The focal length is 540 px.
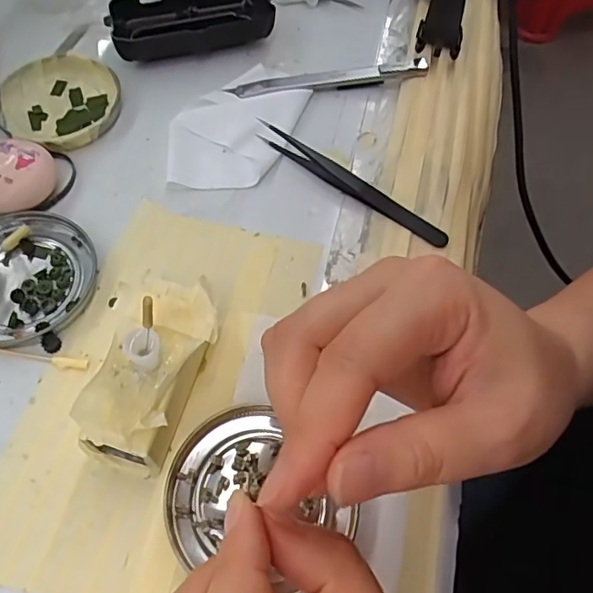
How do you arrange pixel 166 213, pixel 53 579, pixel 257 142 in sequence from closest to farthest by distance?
pixel 53 579 < pixel 166 213 < pixel 257 142

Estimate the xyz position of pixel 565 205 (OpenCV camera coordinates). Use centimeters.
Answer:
(90.1, -30.7, 187.6)

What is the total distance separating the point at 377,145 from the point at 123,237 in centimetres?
16.5

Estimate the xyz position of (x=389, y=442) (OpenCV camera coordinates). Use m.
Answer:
(0.025, 0.039, 0.147)

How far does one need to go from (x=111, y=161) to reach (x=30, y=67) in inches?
3.85

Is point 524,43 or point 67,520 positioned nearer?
point 67,520

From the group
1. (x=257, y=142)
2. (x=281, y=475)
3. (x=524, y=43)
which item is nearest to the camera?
(x=281, y=475)

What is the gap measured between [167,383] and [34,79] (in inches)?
9.96

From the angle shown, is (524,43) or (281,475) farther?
(524,43)

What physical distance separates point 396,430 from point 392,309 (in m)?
0.035

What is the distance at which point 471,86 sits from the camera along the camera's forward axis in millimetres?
366

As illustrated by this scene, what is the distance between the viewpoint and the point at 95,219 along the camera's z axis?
11.95 inches

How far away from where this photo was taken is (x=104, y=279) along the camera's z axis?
28.4 cm

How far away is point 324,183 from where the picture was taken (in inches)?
12.79

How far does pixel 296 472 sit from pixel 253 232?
0.185 meters

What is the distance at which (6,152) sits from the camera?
0.968ft

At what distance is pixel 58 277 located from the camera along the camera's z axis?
0.282m

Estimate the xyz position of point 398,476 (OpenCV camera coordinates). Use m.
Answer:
(0.027, 0.048, 0.146)

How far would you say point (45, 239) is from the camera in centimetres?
29.5

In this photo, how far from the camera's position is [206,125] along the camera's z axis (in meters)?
0.340

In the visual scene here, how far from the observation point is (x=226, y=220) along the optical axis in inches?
12.16

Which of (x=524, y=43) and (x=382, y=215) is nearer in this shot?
(x=382, y=215)

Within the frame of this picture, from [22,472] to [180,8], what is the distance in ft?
1.049
